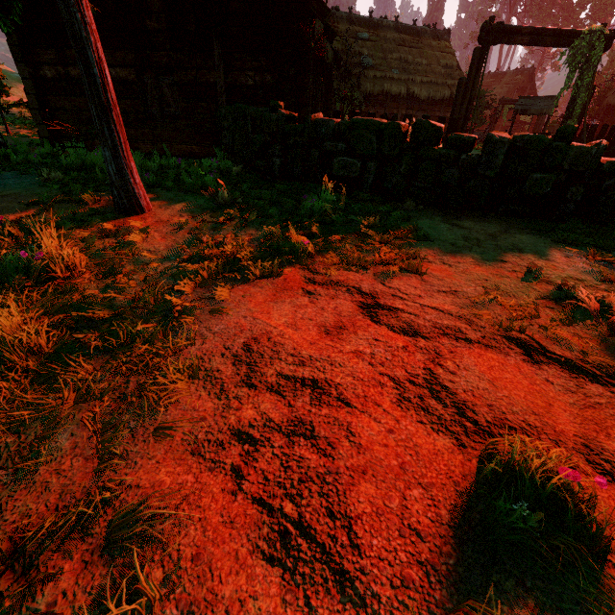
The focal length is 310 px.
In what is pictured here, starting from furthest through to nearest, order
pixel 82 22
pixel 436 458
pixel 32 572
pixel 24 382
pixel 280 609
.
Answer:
pixel 82 22 → pixel 24 382 → pixel 436 458 → pixel 32 572 → pixel 280 609

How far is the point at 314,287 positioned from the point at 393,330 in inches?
31.6

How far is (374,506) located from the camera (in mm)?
1146

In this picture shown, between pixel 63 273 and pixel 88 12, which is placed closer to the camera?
pixel 63 273

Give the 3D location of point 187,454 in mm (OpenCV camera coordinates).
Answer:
(-507, 621, 1303)

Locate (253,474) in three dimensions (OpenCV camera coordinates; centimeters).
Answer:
(-22, 67, 124)

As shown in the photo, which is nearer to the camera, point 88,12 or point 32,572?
point 32,572

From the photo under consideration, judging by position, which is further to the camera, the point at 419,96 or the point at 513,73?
the point at 513,73

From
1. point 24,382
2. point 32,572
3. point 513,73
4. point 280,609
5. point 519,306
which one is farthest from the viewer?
point 513,73

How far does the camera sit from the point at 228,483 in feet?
3.94

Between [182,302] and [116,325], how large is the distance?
44 centimetres

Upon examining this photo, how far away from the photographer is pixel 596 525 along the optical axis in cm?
102

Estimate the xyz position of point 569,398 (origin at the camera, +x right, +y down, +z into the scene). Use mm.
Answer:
(1408, 488, 1653)

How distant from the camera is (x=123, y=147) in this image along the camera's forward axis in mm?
3736

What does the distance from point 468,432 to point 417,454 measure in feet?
0.98

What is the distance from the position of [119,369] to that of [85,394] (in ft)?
0.68

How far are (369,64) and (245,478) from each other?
2469 cm

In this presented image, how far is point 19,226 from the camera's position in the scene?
11.2ft

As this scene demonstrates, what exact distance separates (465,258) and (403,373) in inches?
77.5

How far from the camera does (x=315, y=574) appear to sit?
0.97 metres

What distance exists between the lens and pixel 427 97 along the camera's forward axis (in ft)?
74.9

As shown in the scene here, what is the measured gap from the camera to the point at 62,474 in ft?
4.01

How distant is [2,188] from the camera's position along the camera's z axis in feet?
15.5
